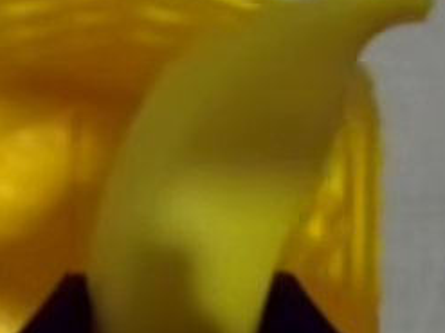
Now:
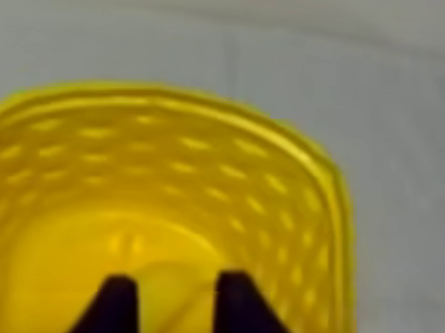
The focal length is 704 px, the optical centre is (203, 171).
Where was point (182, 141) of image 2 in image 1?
[145, 11]
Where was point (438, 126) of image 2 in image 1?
out of view
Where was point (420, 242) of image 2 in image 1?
[442, 112]
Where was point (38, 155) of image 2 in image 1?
out of view
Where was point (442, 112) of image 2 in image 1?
out of view
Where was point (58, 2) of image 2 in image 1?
out of view
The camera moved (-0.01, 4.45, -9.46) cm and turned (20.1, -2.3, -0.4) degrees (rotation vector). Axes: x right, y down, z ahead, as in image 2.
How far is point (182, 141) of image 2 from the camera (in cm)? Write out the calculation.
In image 1: (145, 11)
Lens distortion: small
With the camera's turn undone = (145, 11) rotated by (-20.1, 2.3, 0.4) degrees = (175, 261)
Parallax in y = 261 − 141 = 120 px
Pixels from centre = 261 − 171 = 90 px
Depth = (focal length × move down − pixels from centre × move ahead) ÷ parallax = (704 × 4.45 − 90 × (-9.46)) ÷ 120 = (3132.8 − (-851.4)) ÷ 120 = 3984.2 ÷ 120 = 33.2 cm
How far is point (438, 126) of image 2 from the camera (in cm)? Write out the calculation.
In image 1: out of view, so can't triangulate
Depth ≈ 45.9 cm
